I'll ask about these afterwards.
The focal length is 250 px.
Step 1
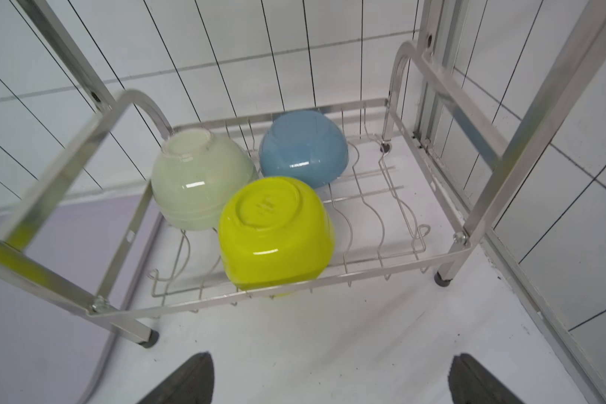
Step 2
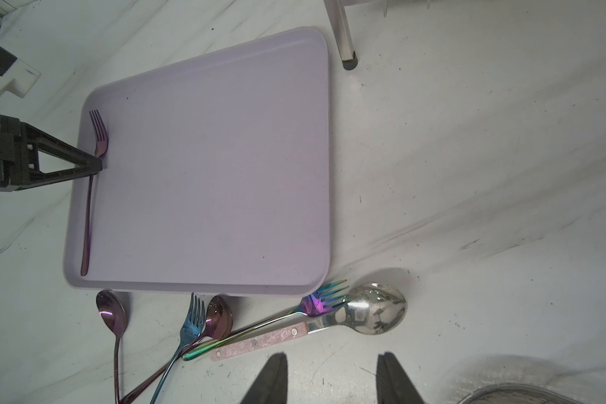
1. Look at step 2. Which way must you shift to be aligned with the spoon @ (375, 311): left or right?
right
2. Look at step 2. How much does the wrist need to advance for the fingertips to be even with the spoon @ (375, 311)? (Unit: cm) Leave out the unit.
9.0
